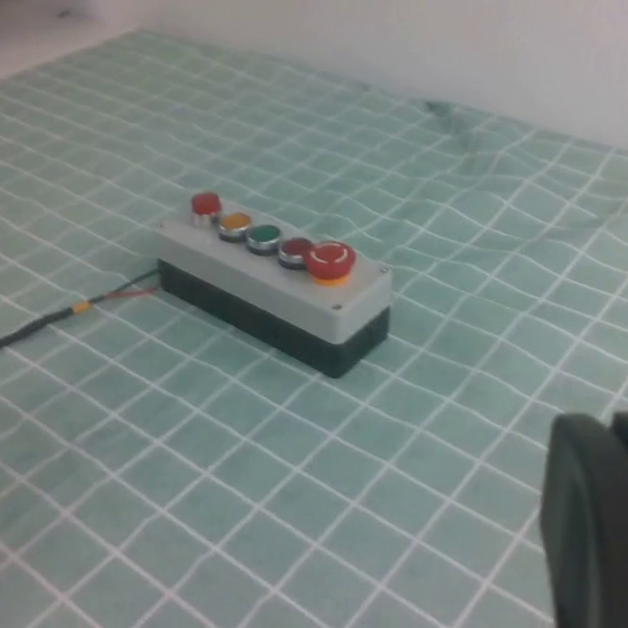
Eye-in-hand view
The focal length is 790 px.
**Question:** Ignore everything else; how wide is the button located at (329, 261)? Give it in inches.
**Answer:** 1.5 in

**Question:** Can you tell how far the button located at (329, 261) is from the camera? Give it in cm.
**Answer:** 58.1 cm

